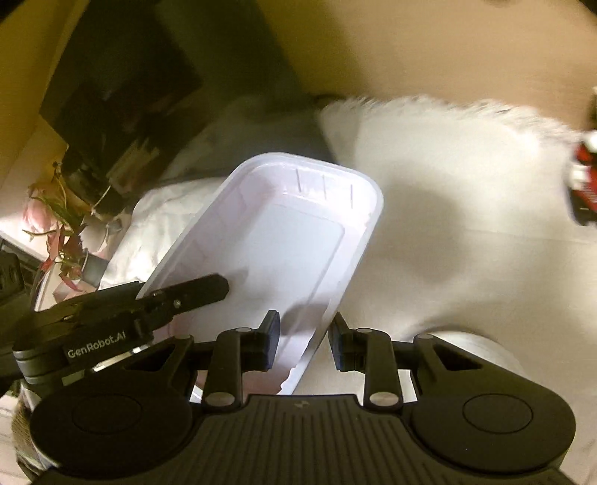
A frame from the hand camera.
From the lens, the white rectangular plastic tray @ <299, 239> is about 18 centimeters away.
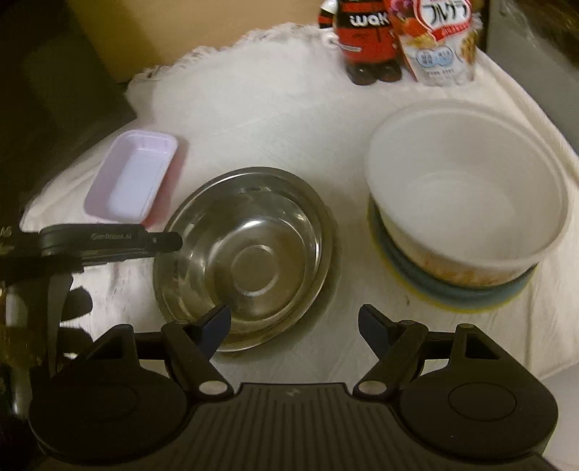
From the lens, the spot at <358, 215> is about 28 centimeters away.
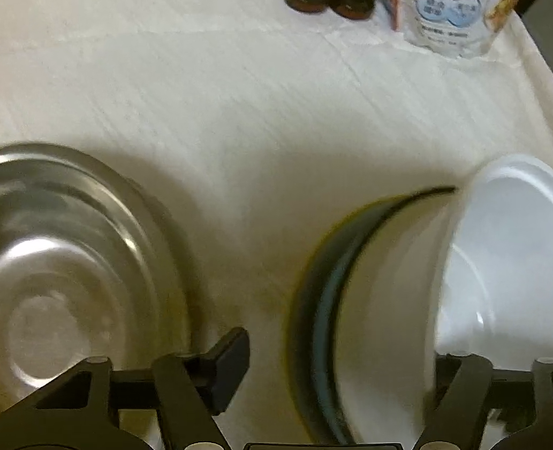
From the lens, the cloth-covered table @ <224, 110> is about 27 centimeters away.
